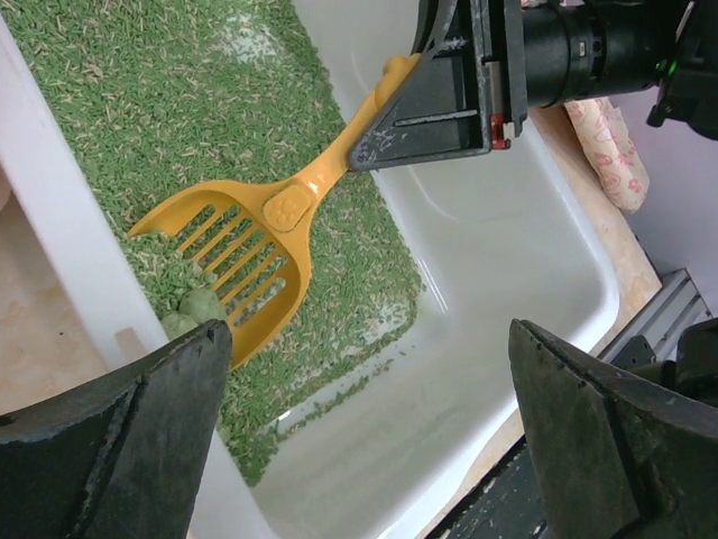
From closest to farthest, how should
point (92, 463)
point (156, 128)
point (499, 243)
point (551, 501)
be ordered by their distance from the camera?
point (92, 463) < point (551, 501) < point (156, 128) < point (499, 243)

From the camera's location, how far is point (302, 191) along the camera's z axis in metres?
0.282

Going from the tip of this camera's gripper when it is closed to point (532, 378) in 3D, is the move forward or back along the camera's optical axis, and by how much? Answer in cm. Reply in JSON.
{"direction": "back", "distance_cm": 2.4}

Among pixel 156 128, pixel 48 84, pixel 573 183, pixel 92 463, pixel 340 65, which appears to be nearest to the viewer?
pixel 92 463

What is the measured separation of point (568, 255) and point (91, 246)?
12.05 inches

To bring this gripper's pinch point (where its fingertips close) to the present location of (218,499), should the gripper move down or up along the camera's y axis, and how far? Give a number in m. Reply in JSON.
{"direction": "down", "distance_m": 0.059}

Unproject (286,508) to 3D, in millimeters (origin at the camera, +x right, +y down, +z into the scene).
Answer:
(-44, 146, 296)

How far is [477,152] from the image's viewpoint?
0.278m

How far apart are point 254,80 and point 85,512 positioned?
15.43 inches

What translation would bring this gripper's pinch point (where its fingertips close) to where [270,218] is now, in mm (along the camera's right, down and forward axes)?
(-54, -49, 132)

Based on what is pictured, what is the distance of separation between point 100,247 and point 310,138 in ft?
0.891

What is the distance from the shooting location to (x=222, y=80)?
0.393 meters

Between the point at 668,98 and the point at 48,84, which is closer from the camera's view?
the point at 668,98

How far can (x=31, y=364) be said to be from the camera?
0.270 meters

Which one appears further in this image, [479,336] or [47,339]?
[479,336]

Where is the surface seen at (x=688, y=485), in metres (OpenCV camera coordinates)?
(0.045, 0.029, 0.064)

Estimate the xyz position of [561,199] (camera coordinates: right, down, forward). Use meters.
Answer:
(0.146, -0.050, 0.344)

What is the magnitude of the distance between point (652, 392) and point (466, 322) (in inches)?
13.16

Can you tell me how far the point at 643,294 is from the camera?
646 millimetres

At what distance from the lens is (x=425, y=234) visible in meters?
0.433

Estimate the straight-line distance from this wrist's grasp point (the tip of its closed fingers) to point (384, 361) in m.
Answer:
0.247

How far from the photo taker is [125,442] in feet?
0.283

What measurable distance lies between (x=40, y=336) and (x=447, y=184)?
308mm

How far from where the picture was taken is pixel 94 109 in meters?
0.318

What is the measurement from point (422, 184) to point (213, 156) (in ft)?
0.582

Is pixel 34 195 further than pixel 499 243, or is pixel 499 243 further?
pixel 499 243

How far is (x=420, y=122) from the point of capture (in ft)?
0.913
